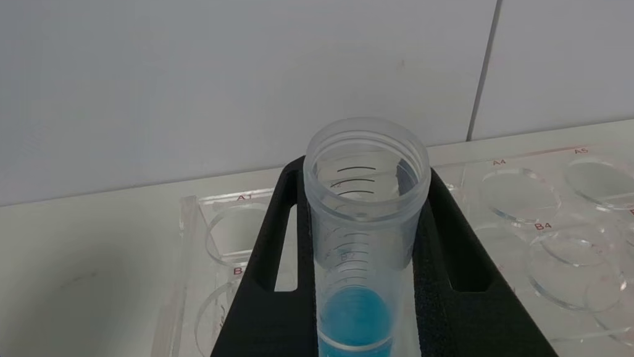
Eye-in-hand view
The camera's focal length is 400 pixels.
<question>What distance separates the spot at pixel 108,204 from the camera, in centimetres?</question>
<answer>The camera is 28.2 cm from the spot at pixel 108,204.</answer>
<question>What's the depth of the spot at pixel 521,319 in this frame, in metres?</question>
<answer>The camera is 0.069 m from the spot at pixel 521,319.</answer>
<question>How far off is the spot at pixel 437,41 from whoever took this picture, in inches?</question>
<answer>Looks like 9.2 in.</answer>
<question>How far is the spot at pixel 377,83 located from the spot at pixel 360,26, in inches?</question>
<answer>Looks like 1.6 in.</answer>
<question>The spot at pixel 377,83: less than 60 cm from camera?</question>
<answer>yes</answer>
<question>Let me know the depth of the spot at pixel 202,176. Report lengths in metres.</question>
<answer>0.286 m or so.</answer>
